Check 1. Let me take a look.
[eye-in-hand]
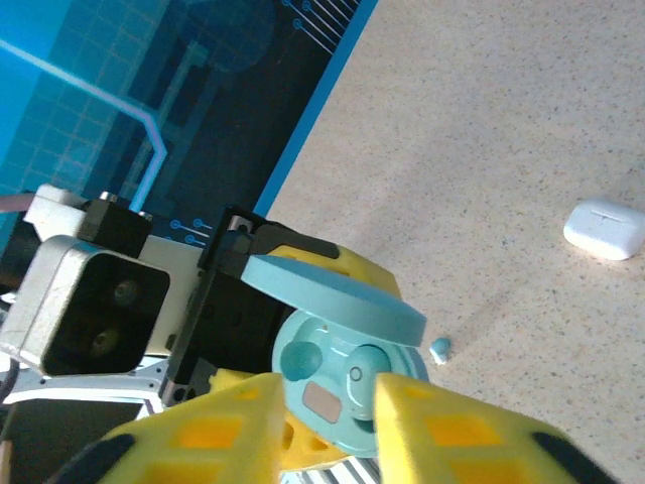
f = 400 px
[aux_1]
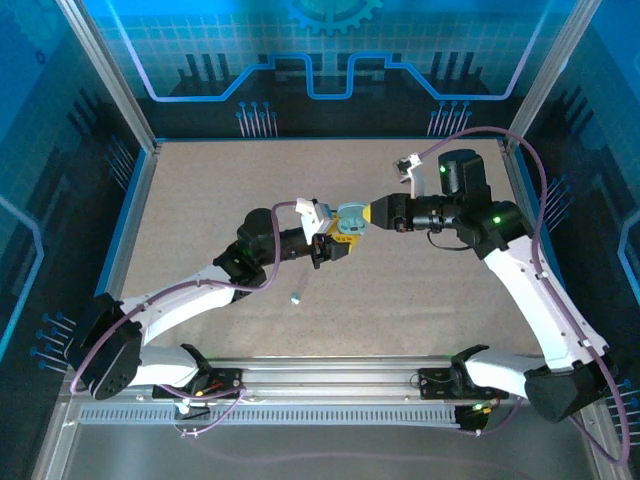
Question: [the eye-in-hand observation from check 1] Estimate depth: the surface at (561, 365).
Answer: 34.3 cm

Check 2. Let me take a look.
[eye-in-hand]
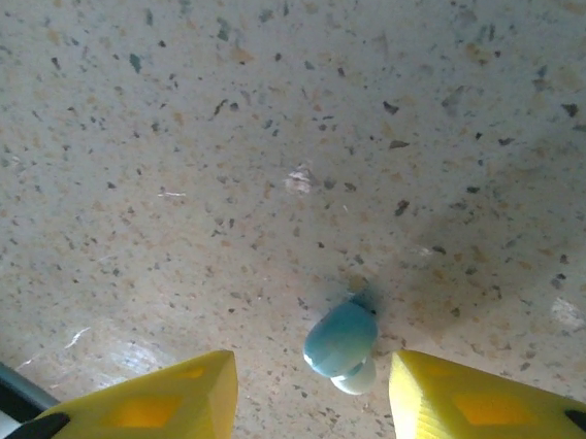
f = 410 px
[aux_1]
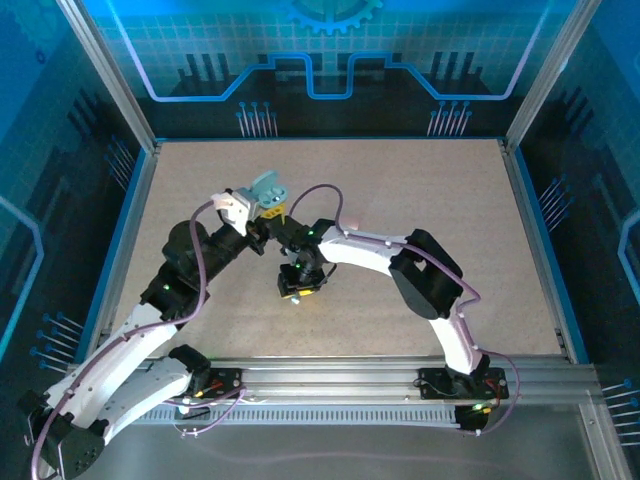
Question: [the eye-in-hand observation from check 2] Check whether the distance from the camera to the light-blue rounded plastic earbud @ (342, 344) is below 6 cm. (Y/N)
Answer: N

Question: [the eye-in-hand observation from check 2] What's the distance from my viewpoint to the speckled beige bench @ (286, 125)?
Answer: 9.1 cm

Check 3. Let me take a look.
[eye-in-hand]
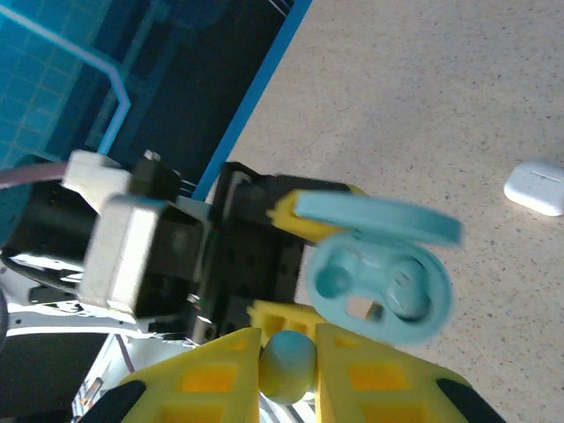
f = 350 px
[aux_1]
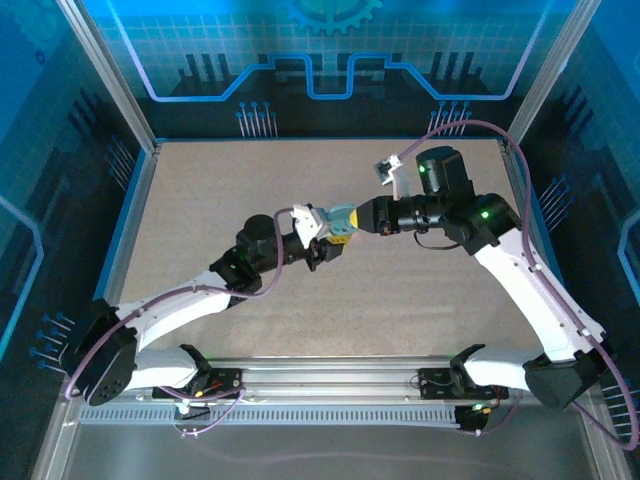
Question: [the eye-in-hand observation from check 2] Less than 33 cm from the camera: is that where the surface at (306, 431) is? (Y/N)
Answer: Y

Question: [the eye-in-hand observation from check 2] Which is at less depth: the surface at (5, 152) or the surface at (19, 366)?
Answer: The surface at (5, 152)

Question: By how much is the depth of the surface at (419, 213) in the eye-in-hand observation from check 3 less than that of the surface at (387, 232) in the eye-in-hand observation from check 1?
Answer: 43.5 cm

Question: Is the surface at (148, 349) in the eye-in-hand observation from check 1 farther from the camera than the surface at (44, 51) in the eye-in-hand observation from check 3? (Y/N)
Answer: N

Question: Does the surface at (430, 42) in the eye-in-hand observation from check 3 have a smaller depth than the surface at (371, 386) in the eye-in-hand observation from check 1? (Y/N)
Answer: N

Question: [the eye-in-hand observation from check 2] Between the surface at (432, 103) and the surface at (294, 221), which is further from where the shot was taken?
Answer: The surface at (294, 221)

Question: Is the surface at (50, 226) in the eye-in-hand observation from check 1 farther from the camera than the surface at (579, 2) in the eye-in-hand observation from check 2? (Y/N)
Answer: Y

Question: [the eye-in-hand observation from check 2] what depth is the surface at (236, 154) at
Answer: 10.0 cm

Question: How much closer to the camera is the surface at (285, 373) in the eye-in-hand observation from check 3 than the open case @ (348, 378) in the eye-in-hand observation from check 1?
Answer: 4.2 cm

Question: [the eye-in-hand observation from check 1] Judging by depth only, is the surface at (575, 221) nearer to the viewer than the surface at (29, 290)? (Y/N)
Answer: N

